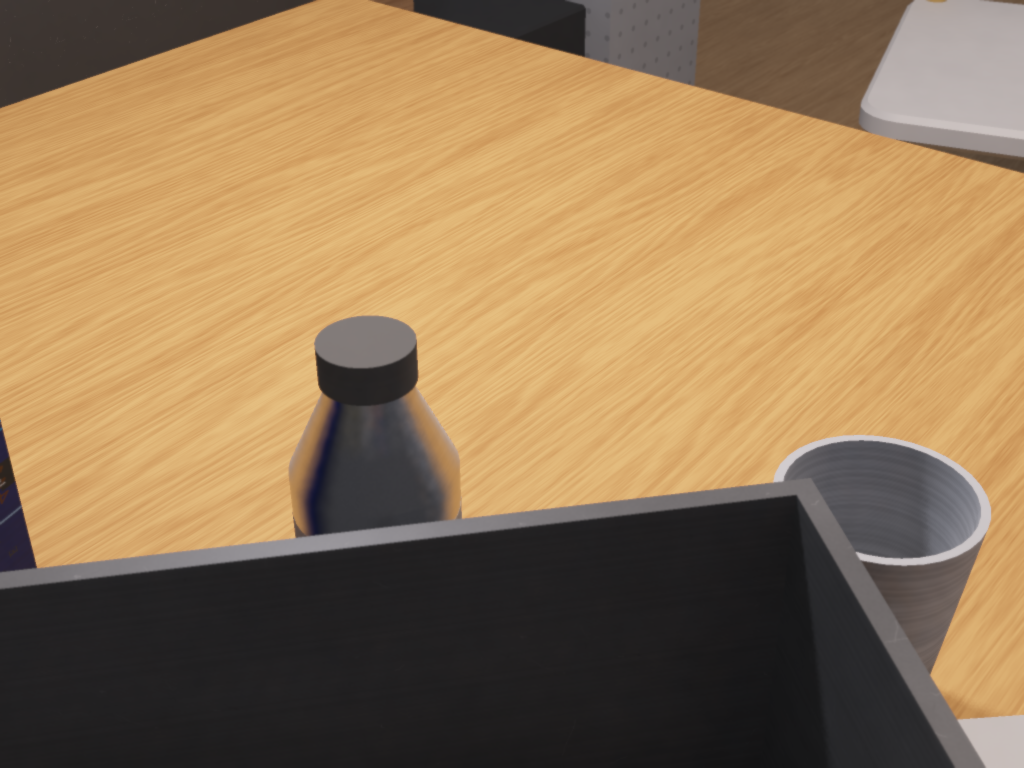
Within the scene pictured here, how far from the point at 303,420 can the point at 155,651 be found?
0.263 meters

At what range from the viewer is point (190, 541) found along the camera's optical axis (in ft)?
1.842

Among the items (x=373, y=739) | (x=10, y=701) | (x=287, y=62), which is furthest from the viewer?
(x=287, y=62)

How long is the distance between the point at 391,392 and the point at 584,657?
96 millimetres

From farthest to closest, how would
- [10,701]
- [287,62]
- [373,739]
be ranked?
[287,62], [373,739], [10,701]

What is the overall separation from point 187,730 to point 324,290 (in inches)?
14.65

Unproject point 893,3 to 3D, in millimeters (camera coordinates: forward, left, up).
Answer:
(3156, -866, 864)

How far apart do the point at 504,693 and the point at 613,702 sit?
35 mm

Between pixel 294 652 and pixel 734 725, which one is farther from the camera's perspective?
pixel 734 725

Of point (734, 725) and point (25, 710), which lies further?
point (734, 725)

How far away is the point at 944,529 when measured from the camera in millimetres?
459

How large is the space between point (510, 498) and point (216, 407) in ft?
0.501

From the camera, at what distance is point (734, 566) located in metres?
0.399

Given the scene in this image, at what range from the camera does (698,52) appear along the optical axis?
2.889 metres

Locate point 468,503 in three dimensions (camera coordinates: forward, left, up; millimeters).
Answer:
(582, 18, -50)

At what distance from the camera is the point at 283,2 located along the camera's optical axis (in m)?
1.124

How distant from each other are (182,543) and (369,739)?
181 mm

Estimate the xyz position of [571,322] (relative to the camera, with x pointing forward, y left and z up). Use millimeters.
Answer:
(707, -30, 31)

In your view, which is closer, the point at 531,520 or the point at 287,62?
the point at 531,520

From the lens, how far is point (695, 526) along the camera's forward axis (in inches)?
15.27

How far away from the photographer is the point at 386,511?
410 millimetres

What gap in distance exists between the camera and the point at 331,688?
0.396 meters

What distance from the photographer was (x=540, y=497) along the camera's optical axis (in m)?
0.585
